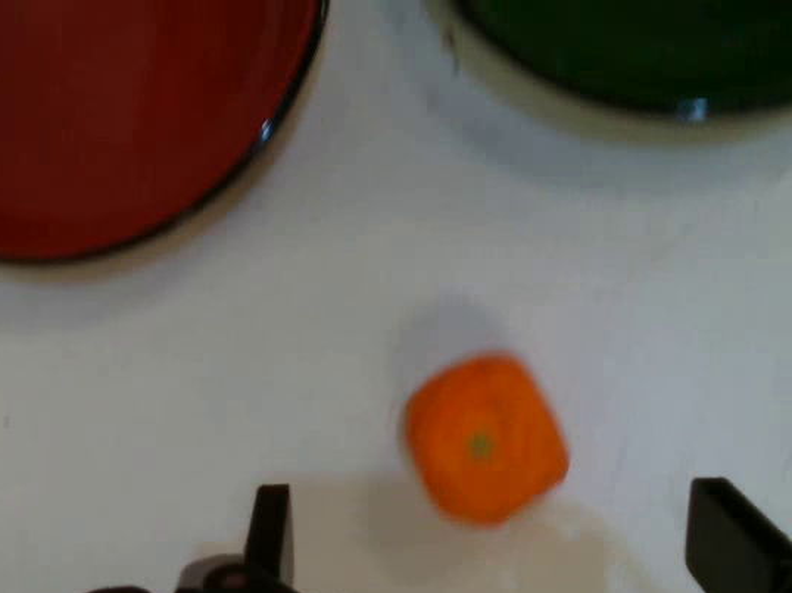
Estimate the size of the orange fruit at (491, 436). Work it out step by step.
True size ≈ 5.3 cm
Endpoints: (420, 472), (548, 408)
Size in pixels = √((548 − 420)² + (472 − 408)²) = 143 px
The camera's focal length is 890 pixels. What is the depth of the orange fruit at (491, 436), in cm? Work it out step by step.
Distance from the camera = focal length × true size ÷ size in pixels = 890 × 5.3 ÷ 143 = 33.0 cm
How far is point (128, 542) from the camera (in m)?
0.38
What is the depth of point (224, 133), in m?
0.39
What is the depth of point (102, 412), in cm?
39.0
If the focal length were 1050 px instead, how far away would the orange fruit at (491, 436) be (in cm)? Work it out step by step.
Distance from the camera = focal length × true size ÷ size in pixels = 1050 × 5.3 ÷ 143 = 38.9 cm
